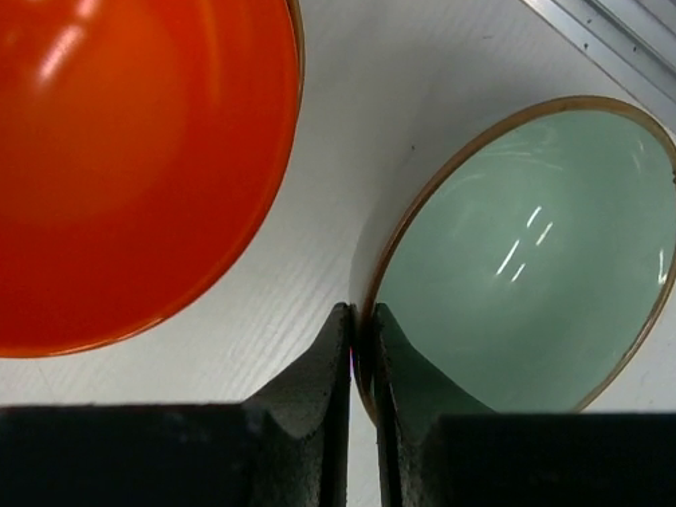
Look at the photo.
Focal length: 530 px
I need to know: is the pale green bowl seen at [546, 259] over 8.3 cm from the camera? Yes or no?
Yes.

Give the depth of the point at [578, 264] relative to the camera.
It's about 17.2 cm away.

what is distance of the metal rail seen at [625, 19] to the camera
The metal rail seen at [625, 19] sits about 19.2 cm away.

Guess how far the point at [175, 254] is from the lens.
Depth: 12.2 cm.

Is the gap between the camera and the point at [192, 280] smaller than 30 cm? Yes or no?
Yes.

